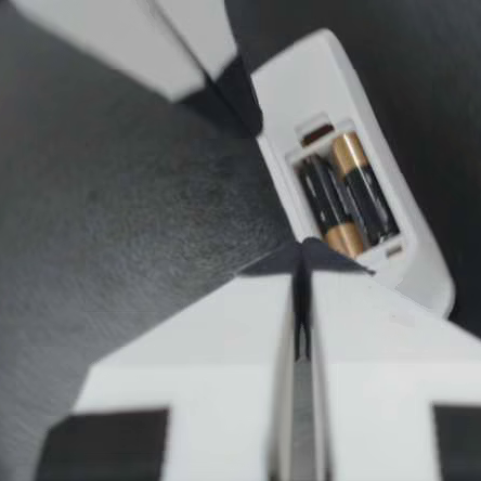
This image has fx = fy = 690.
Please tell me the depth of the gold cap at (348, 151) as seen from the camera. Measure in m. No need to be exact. 0.28 metres
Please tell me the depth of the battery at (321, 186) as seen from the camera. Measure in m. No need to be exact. 0.28 metres
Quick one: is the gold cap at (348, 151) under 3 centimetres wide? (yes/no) yes
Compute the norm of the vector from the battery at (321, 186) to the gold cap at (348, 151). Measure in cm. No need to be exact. 2 centimetres
